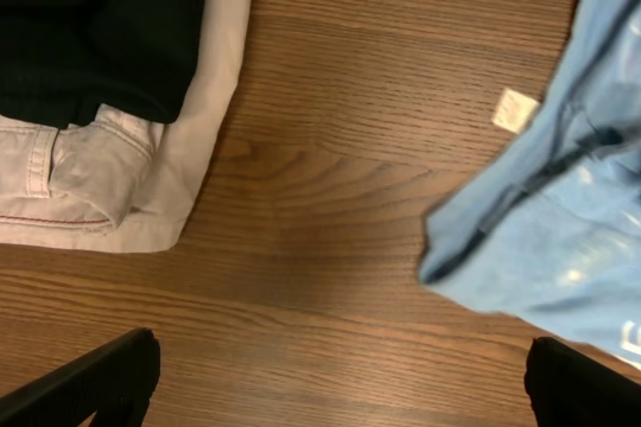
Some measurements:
The approach-axis offset between the TCP and the black garment at 65,55 is 3.8 inches.
The in-plane displacement between the gripper axis and the black garment at 65,55 amounts to 4.5 inches left and 2.4 inches up.
Along the gripper's pointing direction, the beige garment at 89,187 lies ahead of the fingertips by 3.7 inches.
